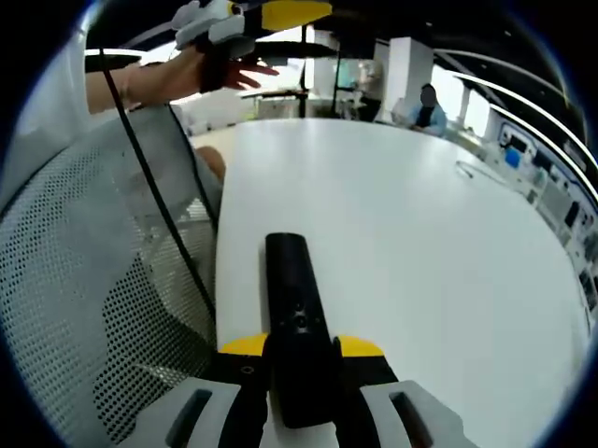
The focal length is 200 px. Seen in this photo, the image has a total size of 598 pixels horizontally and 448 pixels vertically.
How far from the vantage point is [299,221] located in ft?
0.685

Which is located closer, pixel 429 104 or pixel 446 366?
pixel 446 366

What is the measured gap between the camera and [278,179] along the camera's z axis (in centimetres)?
27.4

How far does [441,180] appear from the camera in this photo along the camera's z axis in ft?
1.080

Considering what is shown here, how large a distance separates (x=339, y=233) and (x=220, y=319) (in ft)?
0.447

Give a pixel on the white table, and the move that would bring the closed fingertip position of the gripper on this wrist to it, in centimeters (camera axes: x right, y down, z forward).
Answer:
[420, 233], offset (13.2, -6.4, 7.7)

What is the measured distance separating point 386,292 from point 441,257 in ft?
0.304

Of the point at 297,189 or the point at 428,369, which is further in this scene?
the point at 297,189

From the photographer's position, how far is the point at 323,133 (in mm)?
488

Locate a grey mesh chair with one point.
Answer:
(92, 281)

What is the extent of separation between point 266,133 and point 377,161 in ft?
0.963

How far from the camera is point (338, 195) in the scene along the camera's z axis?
250 mm

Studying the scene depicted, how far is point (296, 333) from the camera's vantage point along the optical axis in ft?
0.332

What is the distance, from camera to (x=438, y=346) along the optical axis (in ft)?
0.367

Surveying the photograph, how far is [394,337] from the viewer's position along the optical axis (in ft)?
0.401

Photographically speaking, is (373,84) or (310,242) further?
(373,84)

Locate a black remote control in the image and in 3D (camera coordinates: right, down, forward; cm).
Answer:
[291, 303], at (-0.5, 3.7, 11.4)

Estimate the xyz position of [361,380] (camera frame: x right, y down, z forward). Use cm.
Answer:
(2.5, 5.8, 6.4)

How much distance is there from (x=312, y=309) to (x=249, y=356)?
0.154ft

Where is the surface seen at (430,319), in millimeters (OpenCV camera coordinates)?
(108, 66, 130)

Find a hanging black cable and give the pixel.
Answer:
(162,205)
